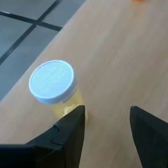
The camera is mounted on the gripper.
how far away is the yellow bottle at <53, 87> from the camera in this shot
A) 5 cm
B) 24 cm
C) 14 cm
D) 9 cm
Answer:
D
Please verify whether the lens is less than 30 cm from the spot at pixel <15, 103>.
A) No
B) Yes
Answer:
B
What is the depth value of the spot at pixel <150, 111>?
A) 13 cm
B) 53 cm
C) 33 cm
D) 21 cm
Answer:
A
